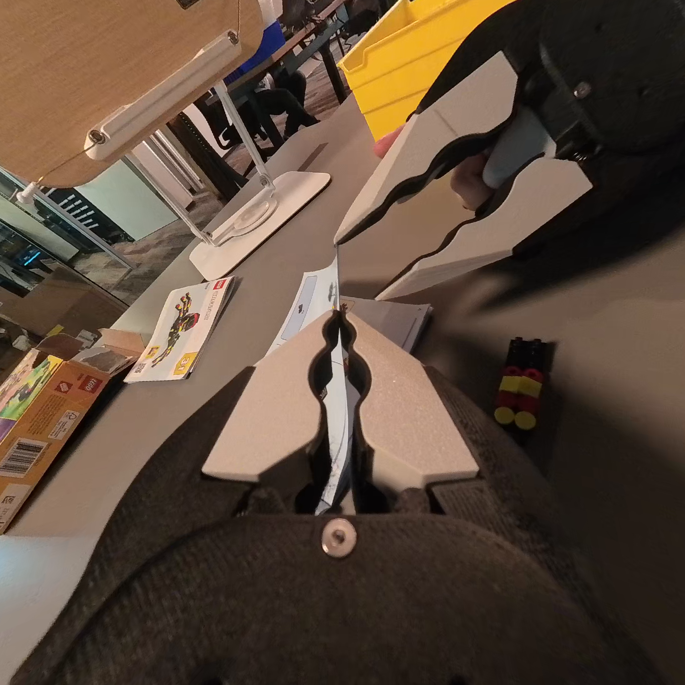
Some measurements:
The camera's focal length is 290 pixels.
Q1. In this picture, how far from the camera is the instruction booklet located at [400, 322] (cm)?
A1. I'd say 20.0 cm.

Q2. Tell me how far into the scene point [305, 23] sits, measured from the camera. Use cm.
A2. Estimated at 188.1 cm.

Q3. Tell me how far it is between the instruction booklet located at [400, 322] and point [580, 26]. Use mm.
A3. Around 151 mm.

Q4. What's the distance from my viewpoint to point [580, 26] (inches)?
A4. Depth: 4.5 in.

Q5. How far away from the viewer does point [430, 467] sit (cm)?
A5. Roughly 6.6 cm.

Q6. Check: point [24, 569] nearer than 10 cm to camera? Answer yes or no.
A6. No.

